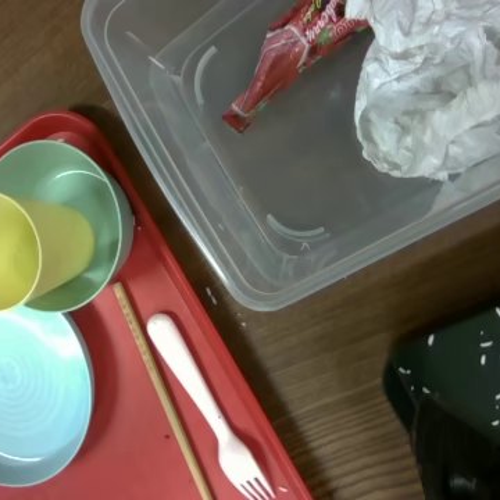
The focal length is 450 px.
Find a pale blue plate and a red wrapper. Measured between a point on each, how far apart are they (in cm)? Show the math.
Pale blue plate: at (6, 375), depth ≈ 38.9 cm
Red wrapper: at (290, 50), depth ≈ 28.0 cm
Difference in the image plane ≈ 32.4 cm
Depth difference = 38.9 − 28.0 = 10.9 cm
Distance = √(difference in the image plane² + depth difference²) = √(32.4² + 10.9²) = 34.2 cm
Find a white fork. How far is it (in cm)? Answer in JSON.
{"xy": [200, 403], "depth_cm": 33.1}
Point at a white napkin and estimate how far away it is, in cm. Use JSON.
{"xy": [464, 77], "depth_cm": 25.1}
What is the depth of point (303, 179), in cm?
30.0
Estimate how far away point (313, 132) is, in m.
0.295
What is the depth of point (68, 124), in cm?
33.9
